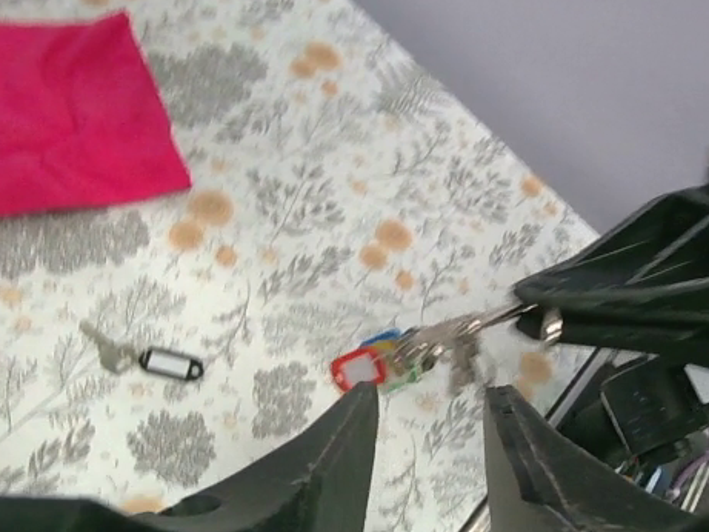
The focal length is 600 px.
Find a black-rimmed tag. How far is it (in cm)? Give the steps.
Position in the image: (163, 362)
Endpoints: (139, 357), (204, 371)
Span in pixels = sqrt((204 - 139)^2 + (371 - 357)^2) = 66 px
Actual span ≈ 4.9 cm
Depth = focal length * actual span / span in pixels = 600 * 4.9 / 66 = 44.5 cm
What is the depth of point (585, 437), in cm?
56.6
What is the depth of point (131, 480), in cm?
42.5
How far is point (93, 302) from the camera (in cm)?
47.3
